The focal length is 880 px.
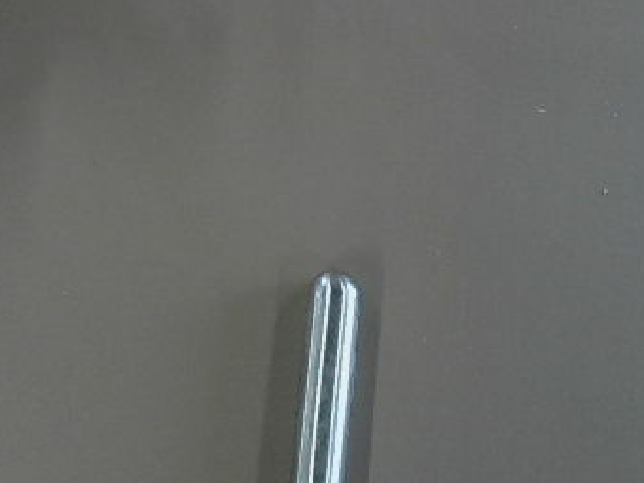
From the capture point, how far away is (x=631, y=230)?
0.42 m

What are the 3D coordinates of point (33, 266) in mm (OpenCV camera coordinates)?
(-133, 11, 407)

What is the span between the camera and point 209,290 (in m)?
0.41

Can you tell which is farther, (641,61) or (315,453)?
(641,61)

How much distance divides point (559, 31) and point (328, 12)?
4.42 inches

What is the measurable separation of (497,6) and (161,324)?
22.0cm

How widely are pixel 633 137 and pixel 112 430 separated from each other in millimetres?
280

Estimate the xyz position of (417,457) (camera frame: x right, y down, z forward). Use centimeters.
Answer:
(4.4, 9.9, 41.0)

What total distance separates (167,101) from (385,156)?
10.6 centimetres

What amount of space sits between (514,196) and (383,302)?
0.263 feet

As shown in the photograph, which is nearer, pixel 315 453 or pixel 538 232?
pixel 315 453

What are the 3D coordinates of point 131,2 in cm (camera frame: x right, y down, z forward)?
(-9.1, -11.4, 41.6)

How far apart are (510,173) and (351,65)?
0.301ft

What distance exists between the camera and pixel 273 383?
409mm

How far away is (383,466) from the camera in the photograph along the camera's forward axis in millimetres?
409

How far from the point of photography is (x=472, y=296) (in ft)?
1.36

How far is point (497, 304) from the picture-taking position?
41.5 centimetres

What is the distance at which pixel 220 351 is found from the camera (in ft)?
1.34

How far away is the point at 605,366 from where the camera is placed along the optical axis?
41.5 cm

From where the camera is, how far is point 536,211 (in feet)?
1.37
